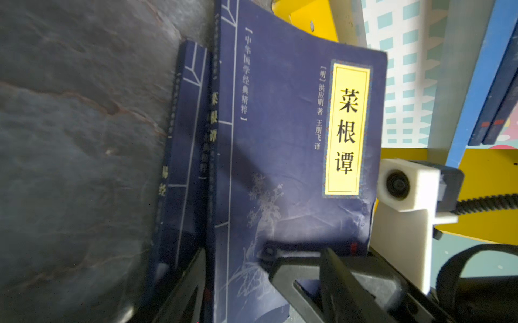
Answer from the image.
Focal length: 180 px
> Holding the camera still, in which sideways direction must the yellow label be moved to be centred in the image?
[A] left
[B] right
A
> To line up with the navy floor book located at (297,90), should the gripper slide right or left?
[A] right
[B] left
A
